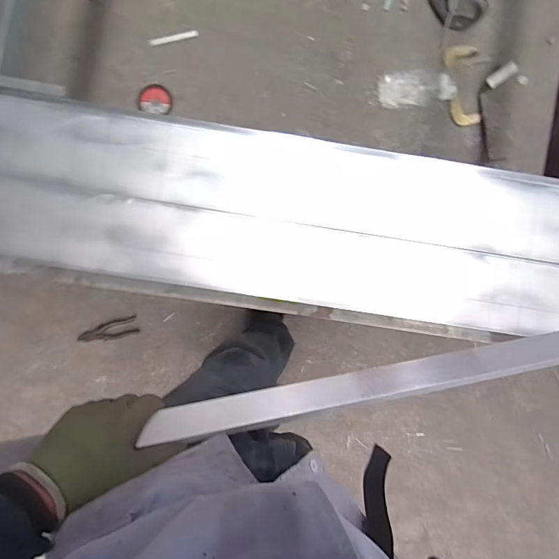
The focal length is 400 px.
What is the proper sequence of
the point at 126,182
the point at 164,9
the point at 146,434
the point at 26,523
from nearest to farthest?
the point at 26,523 < the point at 146,434 < the point at 126,182 < the point at 164,9

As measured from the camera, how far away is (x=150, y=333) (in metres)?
1.273

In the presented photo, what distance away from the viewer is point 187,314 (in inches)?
50.21

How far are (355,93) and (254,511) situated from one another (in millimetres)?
1254

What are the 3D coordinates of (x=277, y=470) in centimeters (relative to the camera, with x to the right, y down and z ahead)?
(-0.3, 22.2, 46.4)

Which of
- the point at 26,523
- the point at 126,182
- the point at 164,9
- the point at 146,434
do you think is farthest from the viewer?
the point at 164,9

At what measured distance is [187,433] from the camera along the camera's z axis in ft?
1.600

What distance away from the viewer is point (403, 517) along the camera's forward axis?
1292 millimetres

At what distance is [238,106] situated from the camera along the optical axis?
1.242m

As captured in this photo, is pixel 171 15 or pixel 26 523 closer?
pixel 26 523

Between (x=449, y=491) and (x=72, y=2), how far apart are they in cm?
194.4

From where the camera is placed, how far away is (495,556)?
131.1 cm

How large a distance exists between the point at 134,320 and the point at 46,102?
0.684 m

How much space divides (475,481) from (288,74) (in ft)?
4.748

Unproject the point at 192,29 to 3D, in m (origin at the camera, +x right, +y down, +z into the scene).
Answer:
(-0.274, -0.782, 1.250)

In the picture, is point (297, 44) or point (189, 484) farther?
point (297, 44)

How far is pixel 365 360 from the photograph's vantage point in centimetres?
127.3

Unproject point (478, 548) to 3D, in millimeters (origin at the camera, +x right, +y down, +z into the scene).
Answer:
(655, 886, 1314)

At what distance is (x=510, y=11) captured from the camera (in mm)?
1246

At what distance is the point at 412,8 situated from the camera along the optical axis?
124.1 cm

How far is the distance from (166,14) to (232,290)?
985 mm

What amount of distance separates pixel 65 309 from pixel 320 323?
31.09 inches

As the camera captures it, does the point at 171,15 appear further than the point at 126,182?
Yes
